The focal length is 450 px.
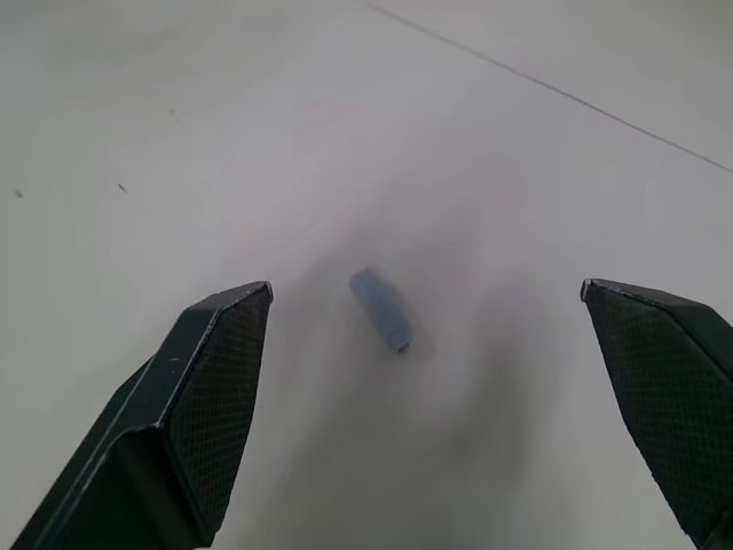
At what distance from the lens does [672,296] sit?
8.0 cm

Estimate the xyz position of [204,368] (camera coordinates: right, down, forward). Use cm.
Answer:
(-2.3, 1.4, 6.6)

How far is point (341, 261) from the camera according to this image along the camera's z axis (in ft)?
0.537

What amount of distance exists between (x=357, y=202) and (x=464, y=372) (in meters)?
0.076

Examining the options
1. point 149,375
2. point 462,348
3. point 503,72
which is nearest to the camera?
point 149,375

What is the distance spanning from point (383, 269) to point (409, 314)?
0.76 inches

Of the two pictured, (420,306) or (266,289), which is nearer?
(266,289)

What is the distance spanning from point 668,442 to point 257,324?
0.076 m

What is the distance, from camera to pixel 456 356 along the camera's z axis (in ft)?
0.501

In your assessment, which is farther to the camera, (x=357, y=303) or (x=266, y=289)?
(x=357, y=303)

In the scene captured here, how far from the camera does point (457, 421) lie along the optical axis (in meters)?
0.142

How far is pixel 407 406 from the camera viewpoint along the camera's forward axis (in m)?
0.143

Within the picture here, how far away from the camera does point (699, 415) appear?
0.066 meters

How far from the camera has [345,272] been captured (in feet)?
0.531

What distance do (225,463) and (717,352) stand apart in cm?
7.6

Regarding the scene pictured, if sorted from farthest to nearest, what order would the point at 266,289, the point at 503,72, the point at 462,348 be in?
the point at 503,72 > the point at 462,348 > the point at 266,289

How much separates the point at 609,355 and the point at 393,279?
0.082m

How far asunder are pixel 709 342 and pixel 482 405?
8.6cm

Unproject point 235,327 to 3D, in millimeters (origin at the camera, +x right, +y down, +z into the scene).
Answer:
(-22, 9, 79)

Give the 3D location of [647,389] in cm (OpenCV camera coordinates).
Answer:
(5.0, 2.0, 7.9)

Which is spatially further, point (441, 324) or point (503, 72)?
point (503, 72)

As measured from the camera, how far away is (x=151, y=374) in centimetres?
6.3

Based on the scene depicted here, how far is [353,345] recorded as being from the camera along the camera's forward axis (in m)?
0.150
